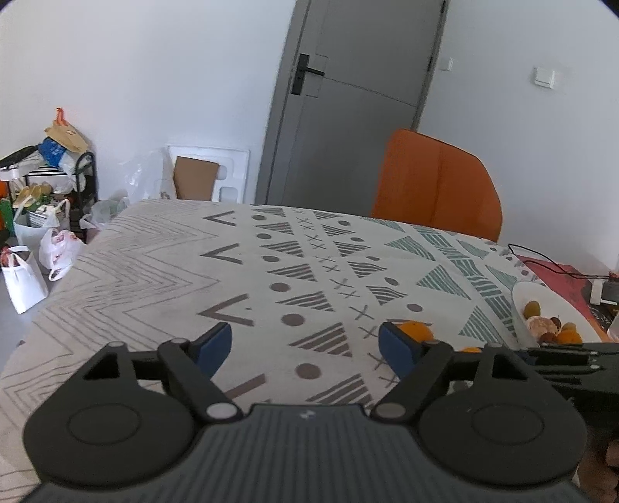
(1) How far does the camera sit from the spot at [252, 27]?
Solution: 1100 millimeters.
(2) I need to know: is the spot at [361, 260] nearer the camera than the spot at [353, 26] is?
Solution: Yes.
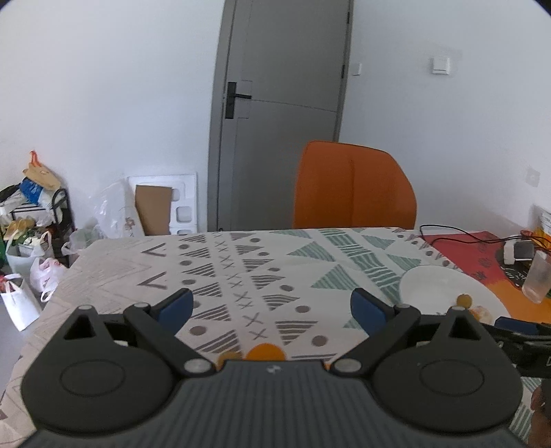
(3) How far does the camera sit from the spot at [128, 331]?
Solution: 82 millimeters.
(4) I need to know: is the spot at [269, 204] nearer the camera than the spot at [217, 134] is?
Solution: No.
